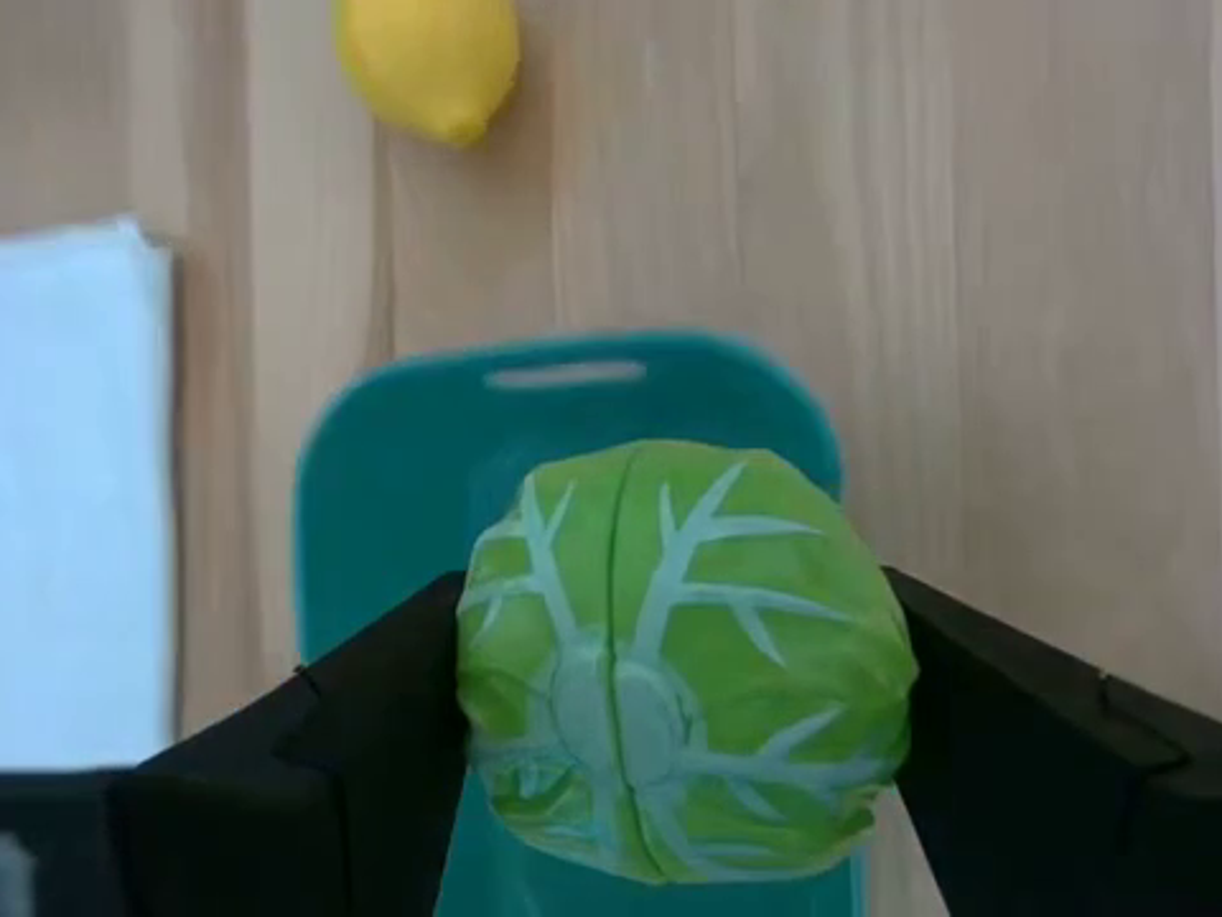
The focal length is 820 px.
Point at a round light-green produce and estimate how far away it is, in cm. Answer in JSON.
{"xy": [691, 671], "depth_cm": 7.4}
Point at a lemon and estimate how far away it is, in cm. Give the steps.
Position in the image: (428, 49)
Edges: (350, 72), (515, 72)
Span in pixels = 515 - 350 = 165 px
True span ~ 3.8 cm
Depth = focal length * true span / span in pixels = 820 * 3.8 / 165 = 18.9 cm
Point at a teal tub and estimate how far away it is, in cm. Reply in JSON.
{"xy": [436, 434], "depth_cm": 18.2}
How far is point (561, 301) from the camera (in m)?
0.21
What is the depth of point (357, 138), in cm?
22.7
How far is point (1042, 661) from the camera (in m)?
0.08
